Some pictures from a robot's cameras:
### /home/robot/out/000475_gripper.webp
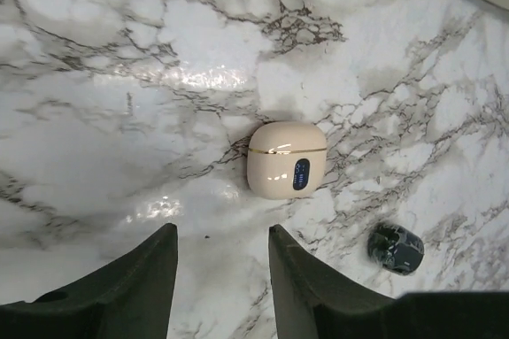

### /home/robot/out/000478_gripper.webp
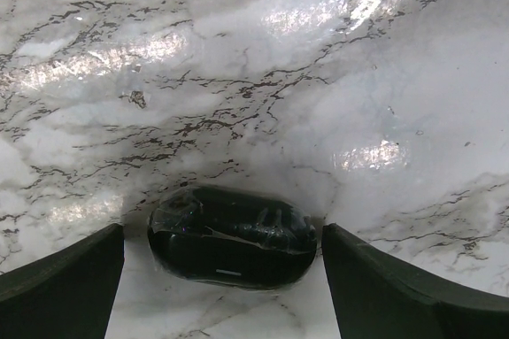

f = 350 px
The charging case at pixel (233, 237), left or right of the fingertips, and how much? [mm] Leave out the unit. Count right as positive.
+5
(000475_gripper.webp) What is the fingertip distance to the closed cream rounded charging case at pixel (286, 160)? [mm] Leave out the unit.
63
